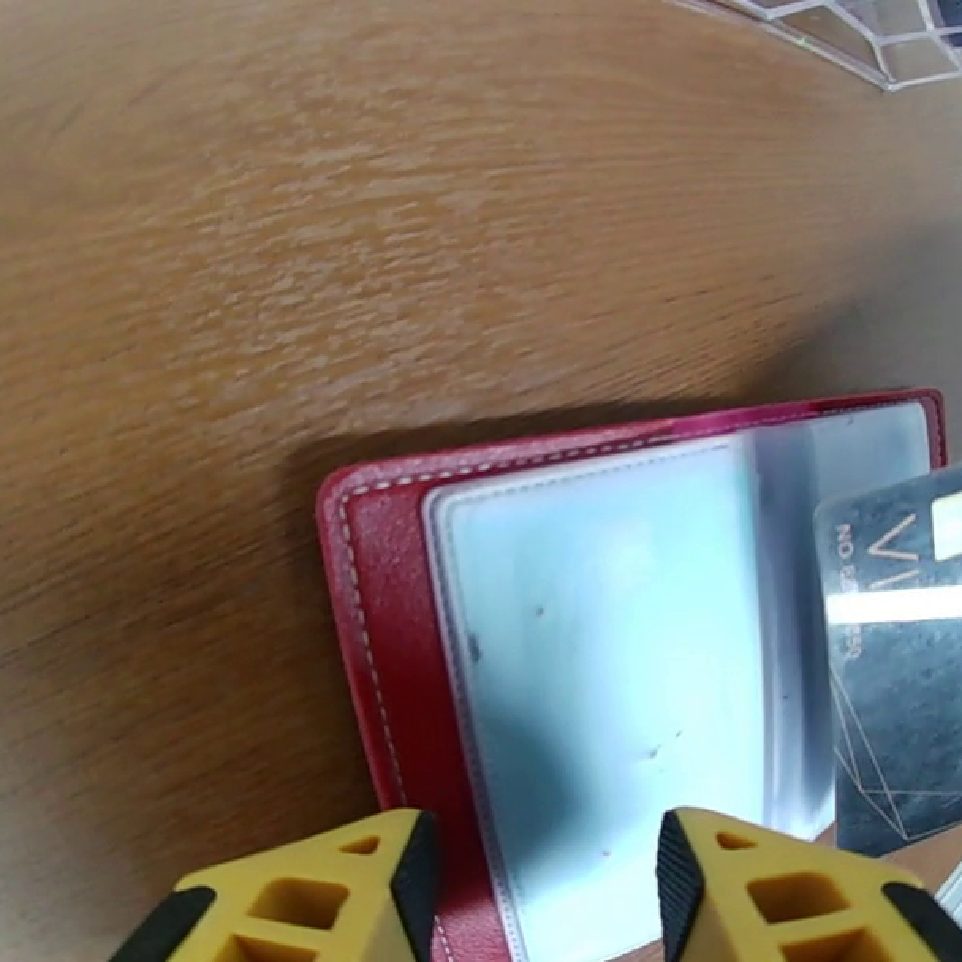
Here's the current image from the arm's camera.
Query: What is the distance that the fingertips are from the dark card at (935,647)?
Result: 7.3 centimetres
